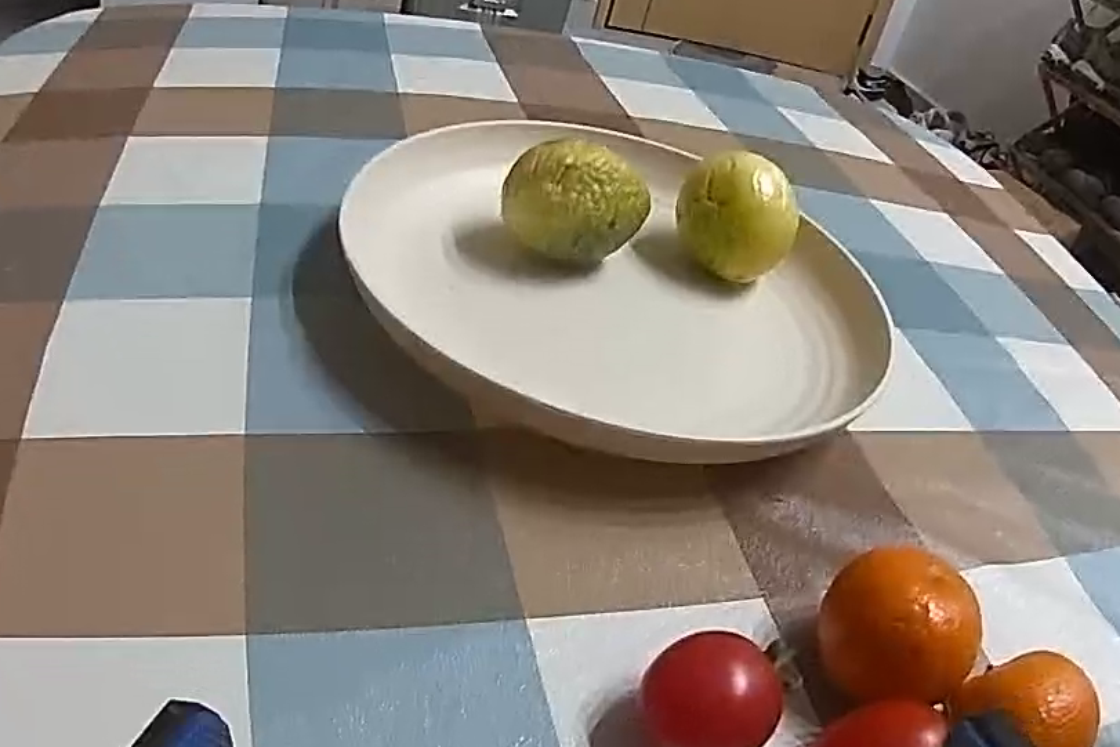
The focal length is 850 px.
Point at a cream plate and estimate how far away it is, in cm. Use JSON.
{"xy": [641, 355], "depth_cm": 28.0}
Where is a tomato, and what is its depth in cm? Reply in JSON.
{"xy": [710, 697], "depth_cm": 16.7}
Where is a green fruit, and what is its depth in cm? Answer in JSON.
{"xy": [572, 199], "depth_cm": 27.6}
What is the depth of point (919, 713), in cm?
17.3
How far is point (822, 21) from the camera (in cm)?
233.0
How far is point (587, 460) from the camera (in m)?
0.243
